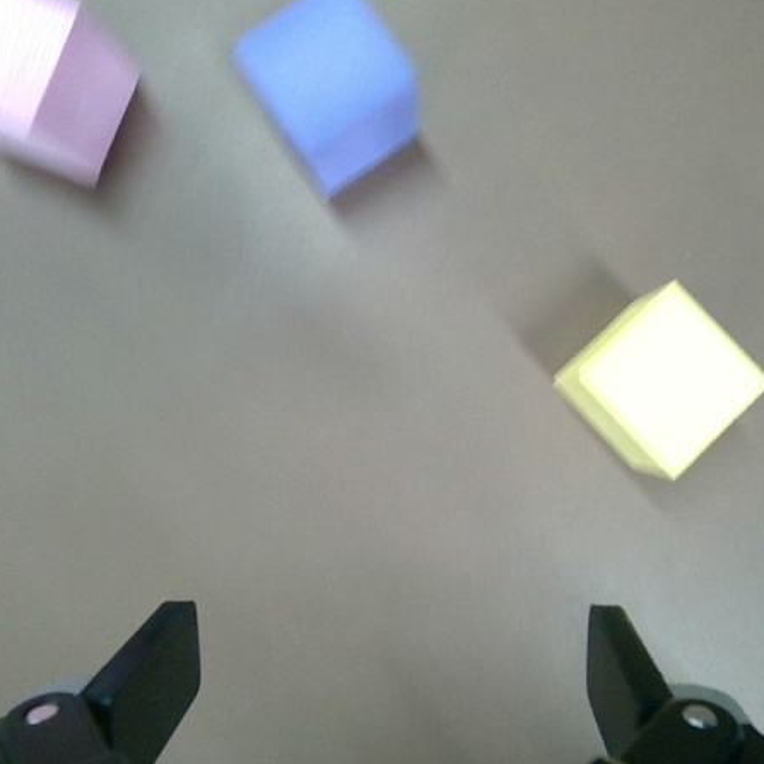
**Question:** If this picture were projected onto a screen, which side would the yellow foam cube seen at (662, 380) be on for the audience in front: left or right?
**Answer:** right

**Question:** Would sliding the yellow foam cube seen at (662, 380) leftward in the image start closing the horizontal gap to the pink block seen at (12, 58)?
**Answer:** yes

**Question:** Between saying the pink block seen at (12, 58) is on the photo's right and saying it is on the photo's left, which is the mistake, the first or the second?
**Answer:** the first

